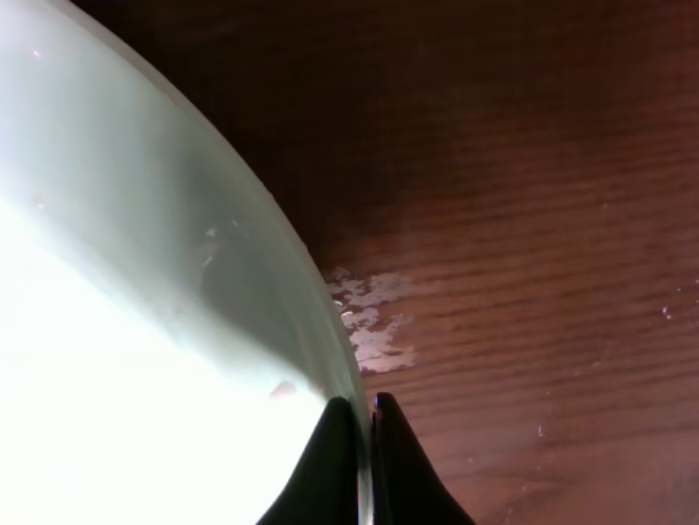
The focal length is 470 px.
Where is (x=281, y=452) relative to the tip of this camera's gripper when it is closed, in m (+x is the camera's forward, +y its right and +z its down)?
(0.023, -0.017, 0.013)

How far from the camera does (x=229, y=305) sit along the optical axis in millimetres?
110

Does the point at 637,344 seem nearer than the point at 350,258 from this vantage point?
No

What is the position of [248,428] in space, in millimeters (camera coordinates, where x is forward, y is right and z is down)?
(118, -25, 41)

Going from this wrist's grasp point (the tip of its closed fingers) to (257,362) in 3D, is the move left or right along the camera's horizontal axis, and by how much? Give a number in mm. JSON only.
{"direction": "left", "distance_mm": 22}

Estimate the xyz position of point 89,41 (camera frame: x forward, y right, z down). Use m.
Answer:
(0.098, -0.054, -0.046)

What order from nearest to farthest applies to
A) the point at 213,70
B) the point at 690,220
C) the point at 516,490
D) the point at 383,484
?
the point at 383,484 → the point at 213,70 → the point at 690,220 → the point at 516,490

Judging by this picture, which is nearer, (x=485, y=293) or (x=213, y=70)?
(x=213, y=70)

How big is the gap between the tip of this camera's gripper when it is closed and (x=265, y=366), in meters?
0.029

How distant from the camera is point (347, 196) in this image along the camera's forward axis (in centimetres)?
12.2

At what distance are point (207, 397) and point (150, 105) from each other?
69mm

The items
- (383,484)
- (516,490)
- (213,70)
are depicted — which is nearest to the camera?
(383,484)

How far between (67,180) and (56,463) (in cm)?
7.7

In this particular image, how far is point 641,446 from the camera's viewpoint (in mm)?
165

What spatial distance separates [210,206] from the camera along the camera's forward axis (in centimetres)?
10.5

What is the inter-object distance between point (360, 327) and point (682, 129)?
10.2 centimetres

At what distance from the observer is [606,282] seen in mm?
139

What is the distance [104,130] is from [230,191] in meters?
0.029

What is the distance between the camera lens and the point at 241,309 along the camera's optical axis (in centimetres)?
11.0

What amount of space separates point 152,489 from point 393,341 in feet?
0.251

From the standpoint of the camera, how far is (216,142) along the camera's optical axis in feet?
0.345

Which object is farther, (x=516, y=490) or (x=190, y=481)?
(x=516, y=490)

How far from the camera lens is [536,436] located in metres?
0.158

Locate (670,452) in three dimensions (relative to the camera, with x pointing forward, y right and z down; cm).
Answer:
(16.7, 11.5, 6.8)

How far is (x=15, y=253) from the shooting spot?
0.106 meters

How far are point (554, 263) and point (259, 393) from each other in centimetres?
8.9

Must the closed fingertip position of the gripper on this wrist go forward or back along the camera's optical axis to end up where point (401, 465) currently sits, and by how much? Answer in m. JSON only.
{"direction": "back", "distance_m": 0.030}
